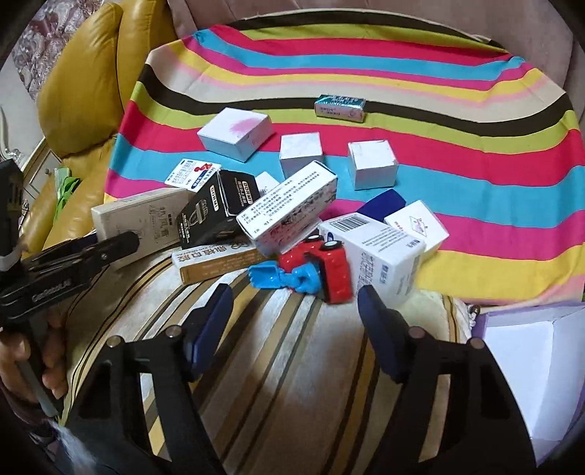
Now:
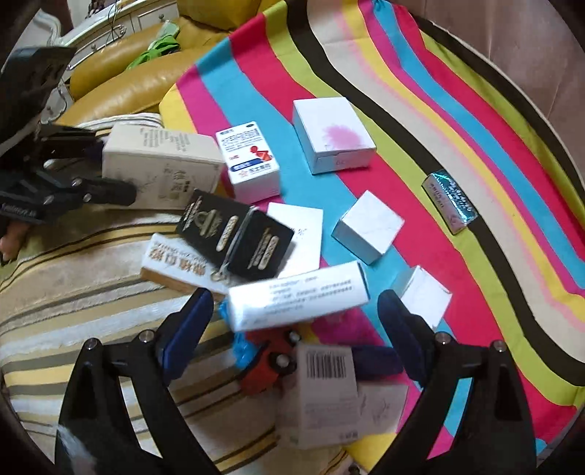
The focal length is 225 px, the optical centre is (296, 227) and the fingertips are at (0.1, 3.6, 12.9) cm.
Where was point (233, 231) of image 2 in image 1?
[217, 191]
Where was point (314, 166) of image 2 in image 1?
[241, 156]
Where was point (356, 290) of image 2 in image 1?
[322, 174]
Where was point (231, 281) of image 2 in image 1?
[247, 244]
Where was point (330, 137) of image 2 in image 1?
[237, 131]
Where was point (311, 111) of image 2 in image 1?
[213, 127]
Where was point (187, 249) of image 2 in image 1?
[201, 247]
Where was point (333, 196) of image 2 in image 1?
[266, 161]
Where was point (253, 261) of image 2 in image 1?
[242, 200]
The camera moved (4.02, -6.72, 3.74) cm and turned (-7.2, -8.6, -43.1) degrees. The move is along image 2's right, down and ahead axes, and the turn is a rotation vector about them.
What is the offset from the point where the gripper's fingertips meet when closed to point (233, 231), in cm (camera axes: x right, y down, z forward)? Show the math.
In image 1: (217, 191)
Lens distortion: small
With the camera's turn undone = (217, 191) rotated by (7.2, 8.6, 43.1) degrees = (304, 132)
Shift in y = 132 − 231 = -99 px
Pixels from centre = 132 − 227 = -95 px
Depth = (focal length × move down − pixels from centre × move ahead) / shift = (225 × (-6.72) − (-95) × 3.74) / (-99) = (-1512 − (-355.3)) / (-99) = -1156.7 / (-99) = 11.7 cm
Right of the camera = (x − centre x) × depth / focal length = (233 − 296) × 11.7 / 225 = -3.3 cm
Down from the camera = (y − centre y) × depth / focal length = (231 − 227) × 11.7 / 225 = 0.2 cm
From the fingertips = (right, down, depth) − fingertips = (-3.3, 0.2, 11.7) − (0.1, 3.6, 12.9) = (-3.4, -3.4, -1.2) cm
Between the fingers? no
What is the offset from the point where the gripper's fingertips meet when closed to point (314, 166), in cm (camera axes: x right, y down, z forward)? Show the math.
In image 1: (241, 156)
Lens distortion: too large to triangulate
Estimated depth ≈ 21.0 cm
Right of the camera ≈ 1.7 cm
Down from the camera ≈ -5.9 cm
From the fingertips = (right, down, depth) − fingertips = (1.7, -5.9, 21.0) − (0.1, 3.6, 12.9) = (1.6, -9.5, 8.1) cm
Between the fingers? no
